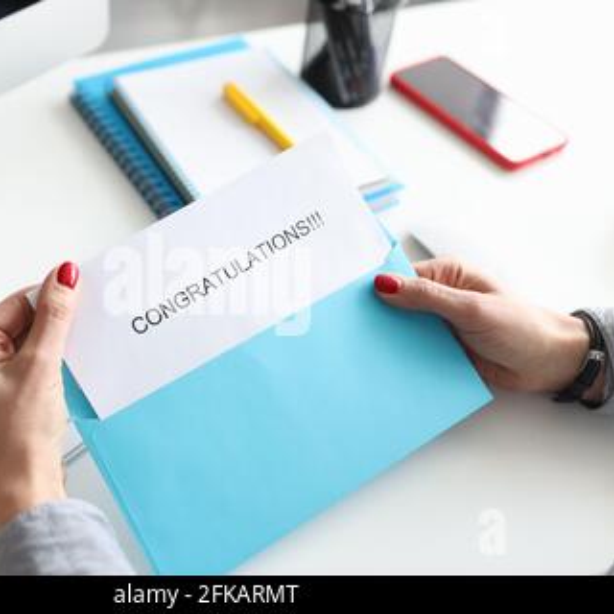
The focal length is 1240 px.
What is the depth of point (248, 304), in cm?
70.4
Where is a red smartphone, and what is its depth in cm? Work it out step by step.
Position in the image: (478, 112)
Endpoints: (401, 70), (551, 154)
Size in the image = sqrt((551 - 401)**2 + (154 - 70)**2) = 172 px
Physical size ~ 12.7 cm
Depth = focal length * physical size / size in the image = 1240 * 12.7 / 172 = 91.6 cm
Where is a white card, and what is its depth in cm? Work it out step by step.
Position in the image: (219, 273)
Endpoints: (70, 365), (357, 192)
Size in the image = sqrt((357 - 70)**2 + (365 - 192)**2) = 335 px
Physical size ~ 18.9 cm
Depth = focal length * physical size / size in the image = 1240 * 18.9 / 335 = 70.0 cm
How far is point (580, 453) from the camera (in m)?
0.724
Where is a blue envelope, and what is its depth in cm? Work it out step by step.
Position in the image: (279, 428)
Endpoints: (118, 501), (455, 340)
Size in the image = sqrt((455 - 118)**2 + (501 - 340)**2) = 373 px
Physical size ~ 20.9 cm
Depth = focal length * physical size / size in the image = 1240 * 20.9 / 373 = 69.5 cm
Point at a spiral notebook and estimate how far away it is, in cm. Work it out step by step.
Position in the image: (164, 150)
Endpoints: (71, 100), (398, 185)
Size in the image = sqrt((398 - 71)**2 + (185 - 100)**2) = 338 px
Physical size ~ 23.8 cm
Depth = focal length * physical size / size in the image = 1240 * 23.8 / 338 = 87.3 cm
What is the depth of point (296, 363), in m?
0.703
